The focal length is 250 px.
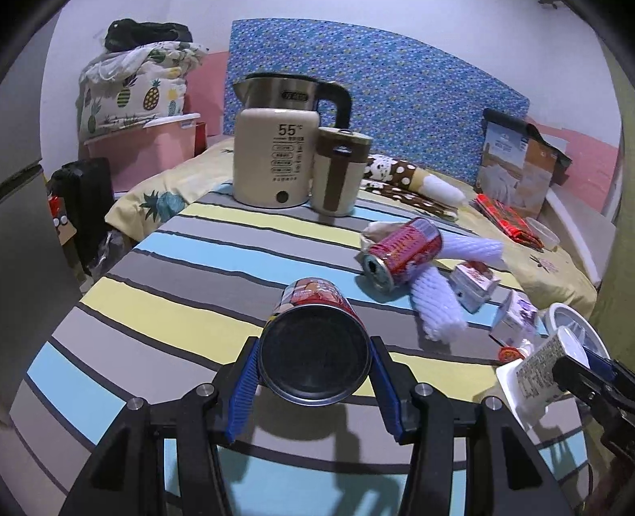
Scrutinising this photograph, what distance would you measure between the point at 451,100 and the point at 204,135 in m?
1.466

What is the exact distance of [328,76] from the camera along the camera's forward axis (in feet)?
3.732

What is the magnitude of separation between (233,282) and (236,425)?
18.0 centimetres

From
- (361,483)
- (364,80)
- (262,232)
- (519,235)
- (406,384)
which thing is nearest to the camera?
(406,384)

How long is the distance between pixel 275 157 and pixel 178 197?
0.363 m

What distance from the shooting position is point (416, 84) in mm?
1107

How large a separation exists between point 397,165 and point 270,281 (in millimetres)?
694

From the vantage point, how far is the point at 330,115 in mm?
1275

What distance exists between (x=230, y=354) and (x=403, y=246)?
7.27 inches

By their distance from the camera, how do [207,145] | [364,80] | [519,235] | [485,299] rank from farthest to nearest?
[207,145] > [364,80] > [519,235] > [485,299]

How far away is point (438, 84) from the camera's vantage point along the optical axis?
107.8 centimetres

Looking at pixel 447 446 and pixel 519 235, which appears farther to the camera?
pixel 519 235

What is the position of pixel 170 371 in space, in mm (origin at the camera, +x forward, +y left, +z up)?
(142, 107, -80)

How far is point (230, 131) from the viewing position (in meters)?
1.334

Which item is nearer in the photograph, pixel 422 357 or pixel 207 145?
pixel 422 357

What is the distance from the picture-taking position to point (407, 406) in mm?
66

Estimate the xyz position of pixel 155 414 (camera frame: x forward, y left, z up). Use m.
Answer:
(0.058, 0.055, -0.051)

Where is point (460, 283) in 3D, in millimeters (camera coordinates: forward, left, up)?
(261, -171, -27)

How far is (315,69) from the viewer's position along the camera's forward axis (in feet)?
3.675

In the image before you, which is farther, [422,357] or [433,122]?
[433,122]

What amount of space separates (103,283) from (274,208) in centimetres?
27.6

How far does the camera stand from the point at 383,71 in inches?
42.88

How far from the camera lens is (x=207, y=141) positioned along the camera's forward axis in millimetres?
1264
